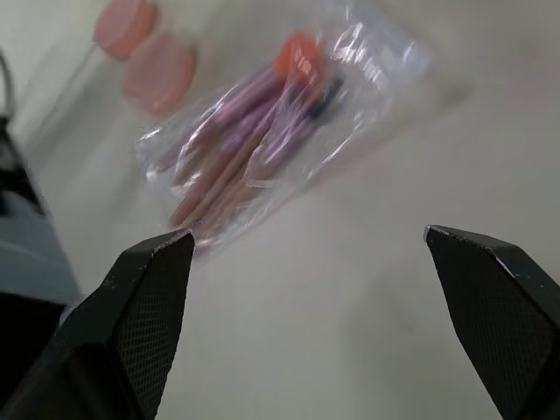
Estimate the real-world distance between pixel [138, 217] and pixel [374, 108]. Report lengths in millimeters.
I'd say 159 mm.
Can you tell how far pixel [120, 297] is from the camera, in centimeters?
Approximately 6.1 cm.
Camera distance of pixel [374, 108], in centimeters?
Roughly 15.6 cm from the viewpoint.
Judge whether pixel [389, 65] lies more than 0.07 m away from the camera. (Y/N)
Y
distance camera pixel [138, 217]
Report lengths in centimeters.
Somewhere near 22.3 cm.
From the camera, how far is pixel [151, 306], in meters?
0.068 m, roughly.
